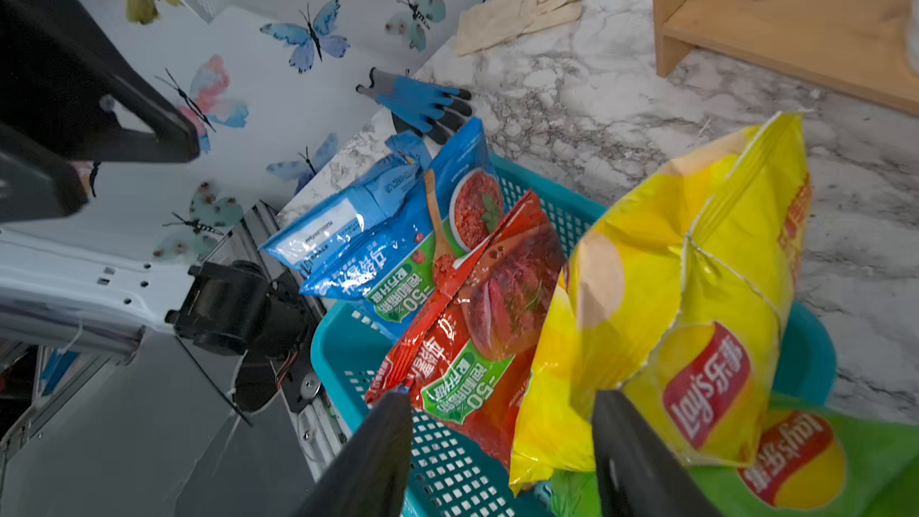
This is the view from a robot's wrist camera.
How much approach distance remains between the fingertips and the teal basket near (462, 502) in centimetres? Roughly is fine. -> Approx. 10 cm.
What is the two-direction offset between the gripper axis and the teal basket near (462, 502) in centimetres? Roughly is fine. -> Adjust 2 cm to the left and 23 cm down.
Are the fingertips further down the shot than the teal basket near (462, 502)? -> No.
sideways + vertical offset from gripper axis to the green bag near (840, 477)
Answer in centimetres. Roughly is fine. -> The sideways and vertical offset from the gripper's axis to the green bag near (840, 477) is 12 cm to the right and 5 cm down.
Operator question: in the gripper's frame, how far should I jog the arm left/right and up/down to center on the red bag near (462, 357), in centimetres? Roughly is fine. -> The sideways and vertical offset from the gripper's axis to the red bag near (462, 357) is 2 cm to the left and 7 cm down.
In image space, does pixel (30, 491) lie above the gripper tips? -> No.
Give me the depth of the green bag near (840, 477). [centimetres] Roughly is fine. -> Depth: 13 cm.
